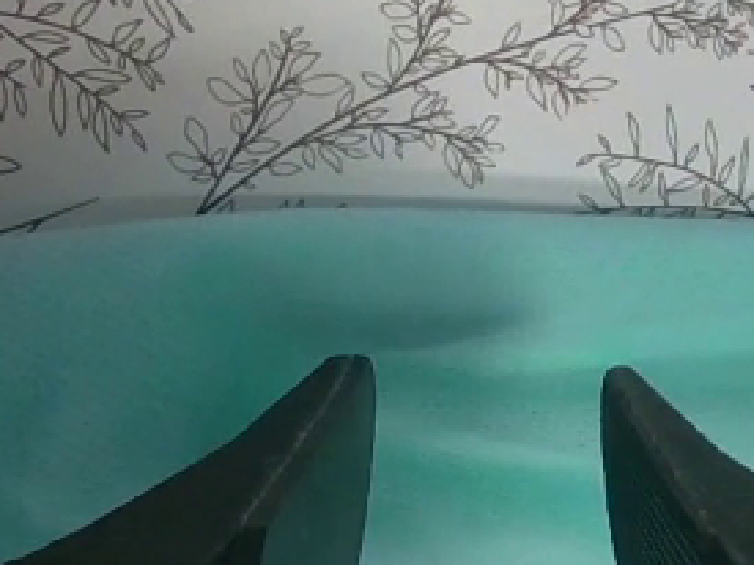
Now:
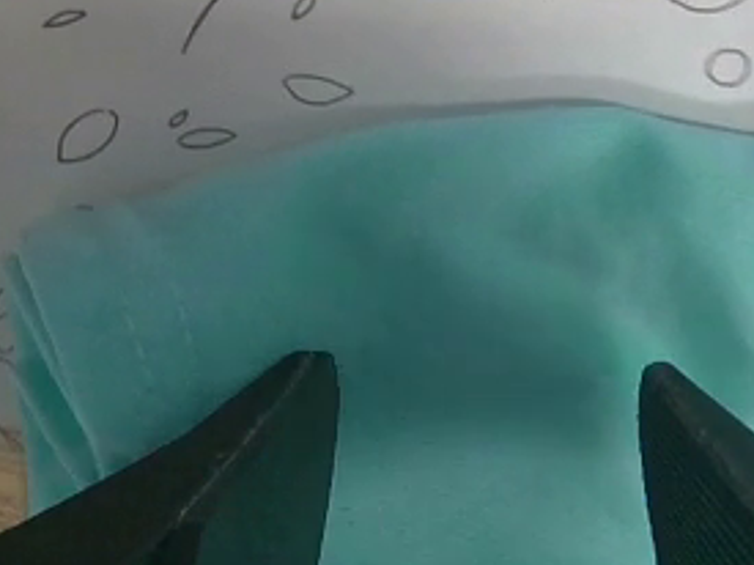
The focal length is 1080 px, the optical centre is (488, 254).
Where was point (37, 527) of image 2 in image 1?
on the gripper
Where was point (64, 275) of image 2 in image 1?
out of view
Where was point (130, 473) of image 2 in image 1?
on the gripper
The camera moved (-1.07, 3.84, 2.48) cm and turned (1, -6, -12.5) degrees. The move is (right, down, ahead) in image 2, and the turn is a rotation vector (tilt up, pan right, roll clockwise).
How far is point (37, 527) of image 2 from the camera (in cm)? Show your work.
In image 1: it moves with the camera, so can't triangulate
Estimated depth ≈ 8.7 cm
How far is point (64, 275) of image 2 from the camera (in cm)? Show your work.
In image 1: out of view, so can't triangulate
Estimated depth ≈ 14.2 cm
